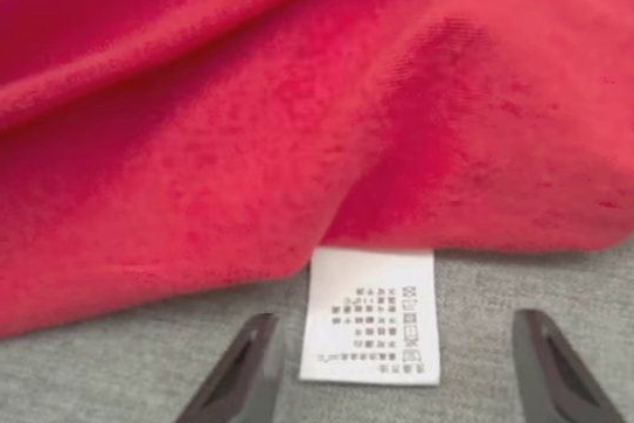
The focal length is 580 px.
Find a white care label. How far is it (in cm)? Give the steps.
Position in the image: (370, 317)
Edge pixels: (306, 316), (437, 319)
Size in pixels = √((437 - 306)² + (319 - 316)²) = 131 px
Actual size ≈ 2.6 cm
Depth = focal length × actual size / size in pixels = 580 × 2.6 / 131 = 11.5 cm
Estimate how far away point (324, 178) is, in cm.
10.3
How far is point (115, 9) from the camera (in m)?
0.099
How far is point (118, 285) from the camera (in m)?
0.107
